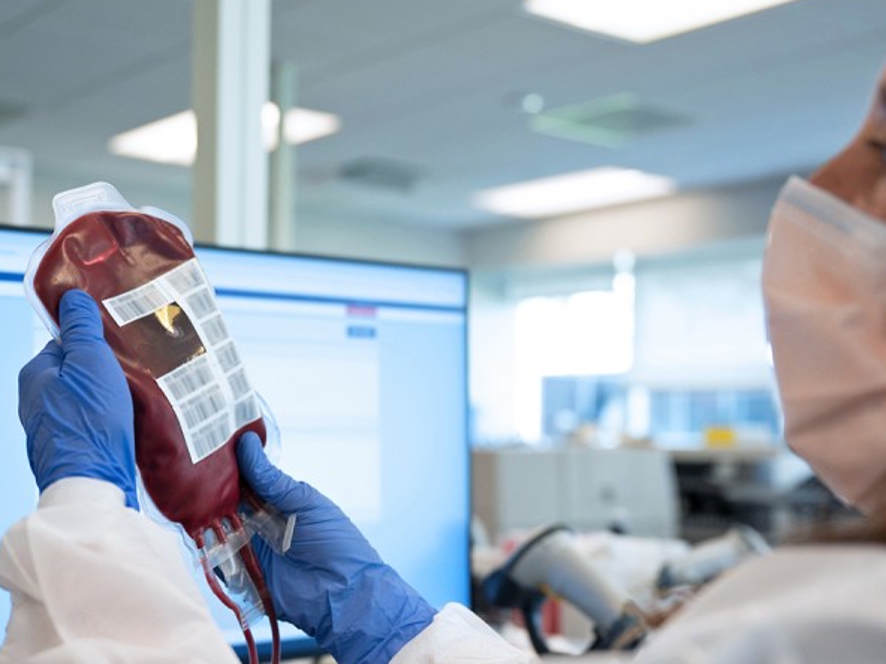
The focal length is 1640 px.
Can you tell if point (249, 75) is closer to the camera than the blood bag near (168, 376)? No
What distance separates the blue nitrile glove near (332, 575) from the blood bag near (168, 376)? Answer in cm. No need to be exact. 14 cm
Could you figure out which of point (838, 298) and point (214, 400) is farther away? Point (214, 400)
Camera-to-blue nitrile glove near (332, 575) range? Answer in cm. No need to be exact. 86 cm
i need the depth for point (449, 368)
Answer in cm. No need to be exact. 111 cm
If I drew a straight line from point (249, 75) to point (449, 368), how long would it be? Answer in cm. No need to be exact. 28 cm
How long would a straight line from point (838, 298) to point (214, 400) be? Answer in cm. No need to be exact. 32 cm
